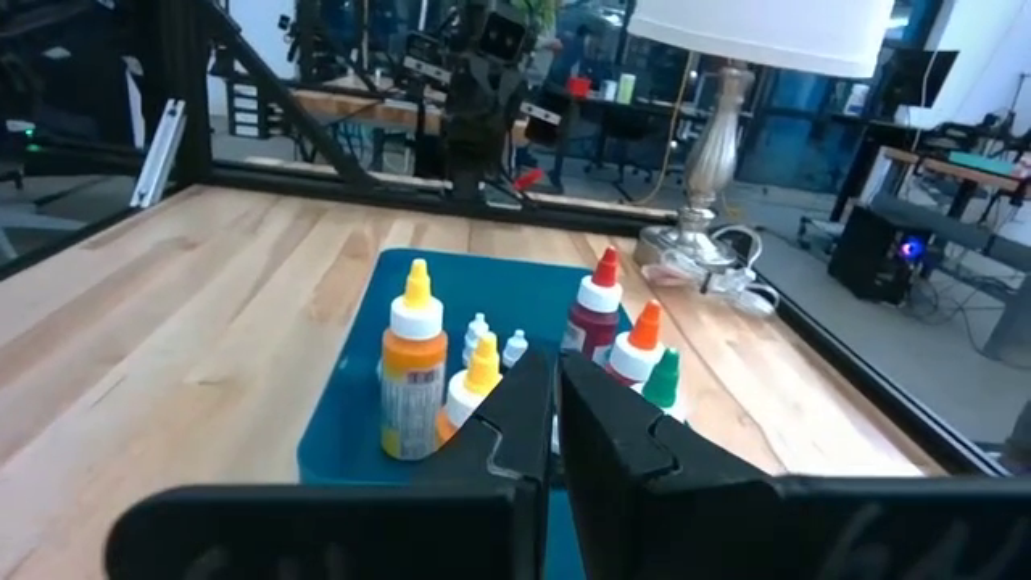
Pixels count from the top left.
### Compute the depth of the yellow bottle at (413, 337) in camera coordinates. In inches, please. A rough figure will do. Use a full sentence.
The yellow bottle at (413, 337) appears at a camera distance of 11 in.

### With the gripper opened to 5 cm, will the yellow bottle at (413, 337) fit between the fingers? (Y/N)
Y

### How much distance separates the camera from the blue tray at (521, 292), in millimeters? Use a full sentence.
From where the picture was taken, the blue tray at (521, 292) is about 447 mm away.

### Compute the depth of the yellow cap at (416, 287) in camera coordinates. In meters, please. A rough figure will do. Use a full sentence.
The yellow cap at (416, 287) is at a depth of 0.27 m.

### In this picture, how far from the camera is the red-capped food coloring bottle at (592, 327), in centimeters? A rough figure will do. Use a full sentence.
The red-capped food coloring bottle at (592, 327) is at a depth of 32 cm.

